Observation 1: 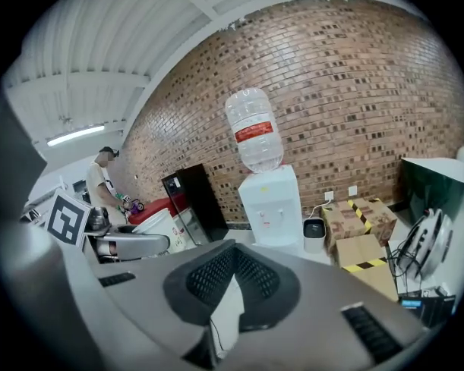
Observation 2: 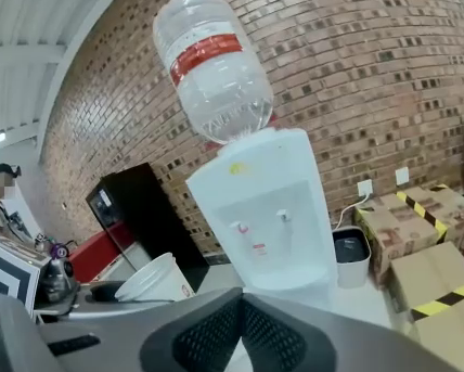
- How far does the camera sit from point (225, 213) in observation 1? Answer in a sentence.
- The z-distance from the camera to point (225, 213) in observation 1 is 5.1 ft.
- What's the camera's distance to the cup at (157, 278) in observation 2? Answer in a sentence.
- The z-distance from the camera to the cup at (157, 278) in observation 2 is 0.4 ft.
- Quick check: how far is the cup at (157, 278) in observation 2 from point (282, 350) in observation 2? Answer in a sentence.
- Measured in 3D, the distance from the cup at (157, 278) in observation 2 to point (282, 350) in observation 2 is 0.4 ft.
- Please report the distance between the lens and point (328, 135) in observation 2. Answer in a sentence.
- Point (328, 135) in observation 2 lies at roughly 2.5 ft from the camera.
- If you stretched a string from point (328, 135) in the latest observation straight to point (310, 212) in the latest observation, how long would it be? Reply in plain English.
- Straight-line distance, point (328, 135) in the latest observation to point (310, 212) in the latest observation: 2.0 ft.
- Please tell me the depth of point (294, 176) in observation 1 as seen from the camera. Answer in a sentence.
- In camera coordinates, point (294, 176) in observation 1 has a depth of 1.6 ft.
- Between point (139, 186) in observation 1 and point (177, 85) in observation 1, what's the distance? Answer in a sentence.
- A straight line from point (139, 186) in observation 1 to point (177, 85) in observation 1 would be 9.3 ft long.
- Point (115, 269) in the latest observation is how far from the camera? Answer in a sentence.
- Point (115, 269) in the latest observation sits 3.3 ft from the camera.
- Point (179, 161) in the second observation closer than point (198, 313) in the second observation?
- No.
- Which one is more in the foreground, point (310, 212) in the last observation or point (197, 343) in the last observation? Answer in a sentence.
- In the comparison between point (310, 212) in the last observation and point (197, 343) in the last observation, the closer to the camera is point (197, 343) in the last observation.
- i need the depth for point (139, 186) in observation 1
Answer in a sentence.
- Looking through the camera, point (139, 186) in observation 1 is about 9.0 ft away.
